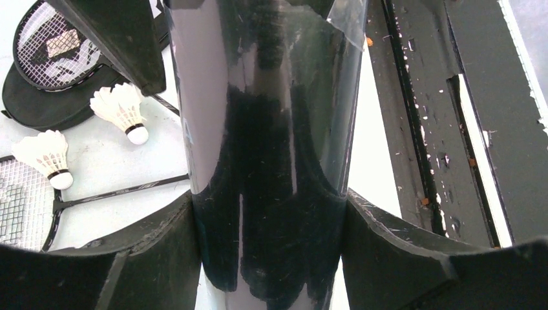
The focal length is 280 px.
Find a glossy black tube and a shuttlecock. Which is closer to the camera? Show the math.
Glossy black tube: at (267, 62), depth: about 6.9 cm
Shuttlecock: at (39, 151), depth: about 38.7 cm
Comparison: 6.9 < 38.7
Closer: glossy black tube
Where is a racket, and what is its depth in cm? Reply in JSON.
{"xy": [33, 205], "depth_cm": 41.7}
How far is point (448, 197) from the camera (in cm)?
30.0
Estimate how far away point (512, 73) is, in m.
0.31
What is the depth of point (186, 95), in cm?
8.4
